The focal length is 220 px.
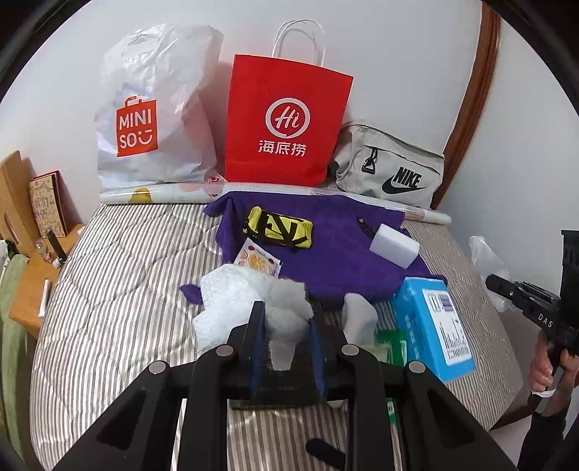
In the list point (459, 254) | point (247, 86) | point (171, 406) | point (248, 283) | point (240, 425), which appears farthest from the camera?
point (459, 254)

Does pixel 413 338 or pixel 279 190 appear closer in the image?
pixel 413 338

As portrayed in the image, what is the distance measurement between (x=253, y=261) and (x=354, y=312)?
0.140 metres

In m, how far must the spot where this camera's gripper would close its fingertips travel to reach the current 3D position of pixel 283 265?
0.188

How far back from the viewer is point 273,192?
1.285 feet

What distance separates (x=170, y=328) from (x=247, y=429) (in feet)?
0.469

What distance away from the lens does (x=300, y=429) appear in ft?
0.574

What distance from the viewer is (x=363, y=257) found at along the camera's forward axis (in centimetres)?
36.9

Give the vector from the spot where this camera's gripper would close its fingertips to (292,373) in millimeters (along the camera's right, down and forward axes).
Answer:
(5, 64, 32)

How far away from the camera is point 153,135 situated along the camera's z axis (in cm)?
27.9

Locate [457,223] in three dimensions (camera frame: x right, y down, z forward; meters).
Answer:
(0.604, -0.102, 0.611)

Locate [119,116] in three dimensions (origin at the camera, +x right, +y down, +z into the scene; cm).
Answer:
(-28.2, -23.0, 24.3)

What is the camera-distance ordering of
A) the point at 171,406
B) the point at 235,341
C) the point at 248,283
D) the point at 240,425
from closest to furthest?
the point at 171,406, the point at 235,341, the point at 248,283, the point at 240,425

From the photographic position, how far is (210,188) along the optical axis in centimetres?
36.8

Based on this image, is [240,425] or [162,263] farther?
[162,263]

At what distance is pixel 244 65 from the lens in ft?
0.908

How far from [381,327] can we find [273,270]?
0.570 ft

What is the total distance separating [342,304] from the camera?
276 millimetres

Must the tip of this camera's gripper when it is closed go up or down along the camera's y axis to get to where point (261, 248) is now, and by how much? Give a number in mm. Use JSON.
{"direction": "up", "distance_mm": 39}

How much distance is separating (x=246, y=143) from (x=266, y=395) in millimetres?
411

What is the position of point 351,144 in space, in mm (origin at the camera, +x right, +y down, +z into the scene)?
(148, -243, 449)

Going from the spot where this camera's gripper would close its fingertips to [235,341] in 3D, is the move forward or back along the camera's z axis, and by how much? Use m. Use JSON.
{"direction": "back", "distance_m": 0.047}

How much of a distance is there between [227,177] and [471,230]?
0.761 meters

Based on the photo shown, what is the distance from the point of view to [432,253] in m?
0.439

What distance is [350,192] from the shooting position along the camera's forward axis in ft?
1.607

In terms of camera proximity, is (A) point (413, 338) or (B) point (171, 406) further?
(A) point (413, 338)

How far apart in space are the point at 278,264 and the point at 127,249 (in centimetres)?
24.0
